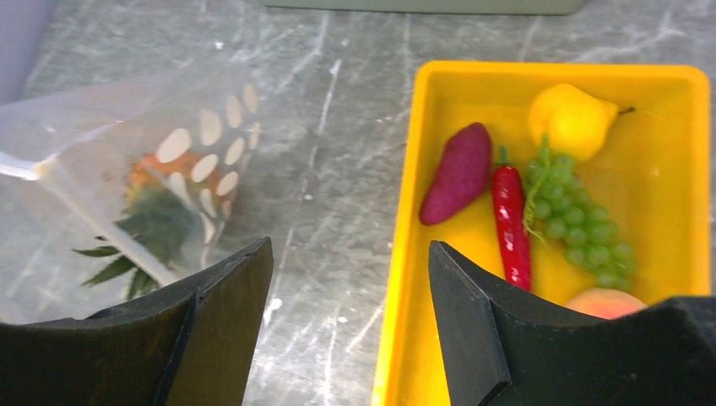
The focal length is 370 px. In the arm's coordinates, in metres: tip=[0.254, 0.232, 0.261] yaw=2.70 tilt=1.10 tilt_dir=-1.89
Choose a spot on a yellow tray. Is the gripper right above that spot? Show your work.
Yellow tray: pixel (397, 280)
Where the gripper would land: (412, 266)
Gap right in the picture ≈ -0.011 m
Gap up in the picture ≈ -0.013 m
Picture right, in the arm's axes = (cos(yaw), sin(yaw)) = (cos(2.70), sin(2.70)) = (-0.904, 0.427)
Picture up, in the arm's axes = (-sin(yaw), cos(yaw)) = (-0.427, -0.904)
Move = gap right * picture right + gap up * picture up = -0.011 * (-0.904, 0.427) + (-0.013) * (-0.427, -0.904) = (0.015, 0.007) m
New position = tip + move = (0.254, 0.232) + (0.015, 0.007) = (0.269, 0.239) m
Distance to move = sqrt(0.015^2 + 0.007^2) = 0.017 m
Lined up (within 0.02 m)? 0.017 < 0.02, so yes
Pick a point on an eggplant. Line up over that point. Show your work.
Eggplant: pixel (458, 173)
Where the gripper would land: (412, 266)
Gap right in the picture ≈ 0.047 m
Gap up in the picture ≈ 0.086 m
Picture right, in the arm's axes = (cos(yaw), sin(yaw)) = (cos(2.70), sin(2.70)) = (-0.904, 0.427)
Picture up, in the arm's axes = (-sin(yaw), cos(yaw)) = (-0.427, -0.904)
Move = gap right * picture right + gap up * picture up = 0.047 * (-0.904, 0.427) + 0.086 * (-0.427, -0.904) = (-0.079, -0.058) m
New position = tip + move = (0.254, 0.232) + (-0.079, -0.058) = (0.175, 0.174) m
Distance to move = sqrt((-0.079)^2 + (-0.058)^2) = 0.098 m
Lined up before moving (within 0.02 m)? 0.098 >= 0.02, so no
